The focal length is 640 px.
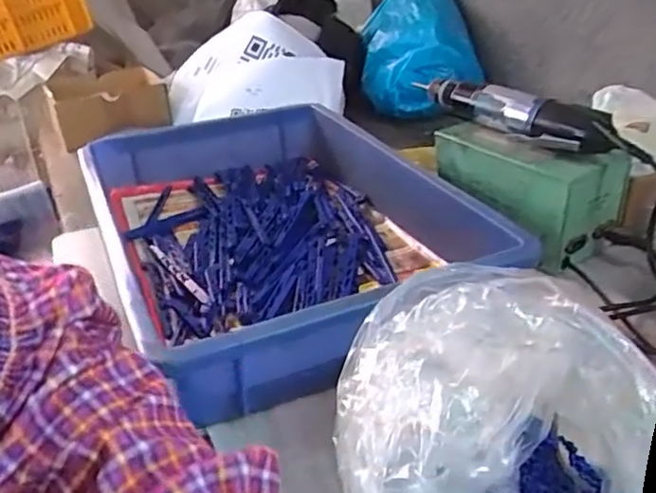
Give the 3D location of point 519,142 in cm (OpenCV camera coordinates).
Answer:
(17.6, -9.6, 59.3)

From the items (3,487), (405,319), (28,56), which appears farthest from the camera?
(28,56)

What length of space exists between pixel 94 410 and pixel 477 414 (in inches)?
7.99

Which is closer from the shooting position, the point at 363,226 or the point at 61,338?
the point at 61,338

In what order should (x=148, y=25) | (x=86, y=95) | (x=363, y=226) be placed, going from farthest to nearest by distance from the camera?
(x=148, y=25)
(x=86, y=95)
(x=363, y=226)

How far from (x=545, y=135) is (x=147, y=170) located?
0.442 meters

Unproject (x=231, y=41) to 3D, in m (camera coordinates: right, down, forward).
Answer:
(-0.144, -0.307, 0.961)

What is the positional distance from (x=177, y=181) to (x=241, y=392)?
397 millimetres

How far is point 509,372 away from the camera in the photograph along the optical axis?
35.9 cm

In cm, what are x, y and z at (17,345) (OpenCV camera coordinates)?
(-13.2, 4.2, 27.3)

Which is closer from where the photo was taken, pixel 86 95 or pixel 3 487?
pixel 3 487

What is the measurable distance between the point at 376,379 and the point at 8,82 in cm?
112.9

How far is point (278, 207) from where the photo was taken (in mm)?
674

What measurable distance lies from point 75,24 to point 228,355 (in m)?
1.226

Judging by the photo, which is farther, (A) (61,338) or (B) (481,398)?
(B) (481,398)

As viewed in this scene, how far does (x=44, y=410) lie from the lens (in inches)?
10.55

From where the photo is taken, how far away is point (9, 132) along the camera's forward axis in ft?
4.145

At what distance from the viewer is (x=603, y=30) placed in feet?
2.551

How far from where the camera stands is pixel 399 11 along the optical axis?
3.308 ft

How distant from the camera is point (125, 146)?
71.8cm

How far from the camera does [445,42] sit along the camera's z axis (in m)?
0.920

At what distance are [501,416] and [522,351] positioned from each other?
1.50 inches

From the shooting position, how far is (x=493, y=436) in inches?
13.87
